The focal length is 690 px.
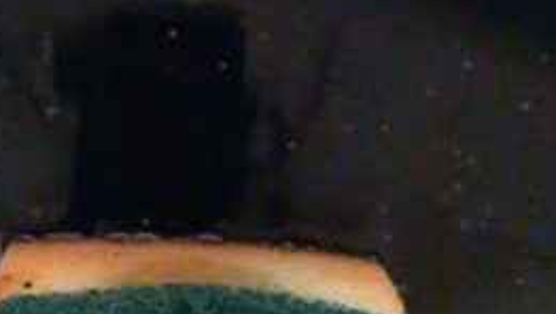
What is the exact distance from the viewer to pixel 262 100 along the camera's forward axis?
112 mm

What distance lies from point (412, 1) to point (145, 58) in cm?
4.2

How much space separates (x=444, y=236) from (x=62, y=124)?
65mm

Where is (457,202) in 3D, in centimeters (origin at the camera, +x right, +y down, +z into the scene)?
(2.8, 0.8, 12.1)

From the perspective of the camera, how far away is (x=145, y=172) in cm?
10.9

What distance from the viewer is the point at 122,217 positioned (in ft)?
0.358

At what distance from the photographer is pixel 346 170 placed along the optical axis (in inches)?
4.58

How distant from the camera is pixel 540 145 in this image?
0.122 metres

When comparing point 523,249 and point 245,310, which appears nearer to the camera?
point 245,310

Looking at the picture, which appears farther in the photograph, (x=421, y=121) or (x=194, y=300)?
(x=421, y=121)

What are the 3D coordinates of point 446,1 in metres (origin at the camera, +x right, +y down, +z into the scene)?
(0.025, -0.023, 0.116)

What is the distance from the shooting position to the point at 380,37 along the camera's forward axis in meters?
0.115

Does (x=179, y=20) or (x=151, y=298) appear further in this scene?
(x=179, y=20)

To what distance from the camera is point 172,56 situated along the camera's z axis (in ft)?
0.355

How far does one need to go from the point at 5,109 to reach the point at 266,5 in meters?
0.043

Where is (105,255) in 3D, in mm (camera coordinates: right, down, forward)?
(-23, 13, 89)

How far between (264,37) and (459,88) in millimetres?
32

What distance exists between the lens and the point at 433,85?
0.385 ft

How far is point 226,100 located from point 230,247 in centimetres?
2.6

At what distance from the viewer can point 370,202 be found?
4.64 inches
